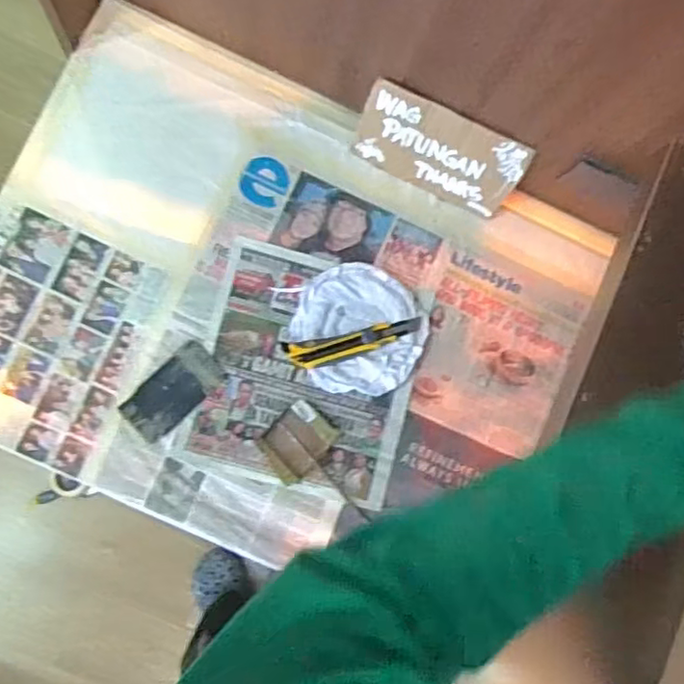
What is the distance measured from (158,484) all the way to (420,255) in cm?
50.2

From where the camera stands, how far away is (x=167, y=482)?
903 millimetres

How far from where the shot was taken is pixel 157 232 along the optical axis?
91.4cm

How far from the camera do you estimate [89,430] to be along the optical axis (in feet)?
2.964

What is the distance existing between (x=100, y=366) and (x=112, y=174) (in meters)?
0.271

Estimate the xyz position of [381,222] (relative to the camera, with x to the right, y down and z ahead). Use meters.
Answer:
(0.053, -0.167, 0.941)

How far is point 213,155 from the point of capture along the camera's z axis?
93.4 centimetres

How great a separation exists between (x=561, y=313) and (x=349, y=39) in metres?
0.479

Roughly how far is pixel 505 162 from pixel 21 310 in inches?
28.24

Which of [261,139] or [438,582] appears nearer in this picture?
[438,582]

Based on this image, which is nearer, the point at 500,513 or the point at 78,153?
the point at 500,513

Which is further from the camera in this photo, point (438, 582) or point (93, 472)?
point (93, 472)

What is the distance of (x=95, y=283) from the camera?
0.915 metres

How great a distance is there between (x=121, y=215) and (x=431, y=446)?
0.552m

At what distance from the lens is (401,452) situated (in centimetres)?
92.2

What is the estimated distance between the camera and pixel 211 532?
35.01 inches

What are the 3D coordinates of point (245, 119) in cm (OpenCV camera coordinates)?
(-14.2, -31.2, 93.6)

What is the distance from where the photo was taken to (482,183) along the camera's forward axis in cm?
92.6

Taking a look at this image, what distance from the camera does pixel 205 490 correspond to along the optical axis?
892 millimetres

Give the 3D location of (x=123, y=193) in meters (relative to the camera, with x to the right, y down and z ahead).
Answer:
(-0.313, -0.206, 0.917)

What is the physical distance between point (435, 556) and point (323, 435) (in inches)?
21.48
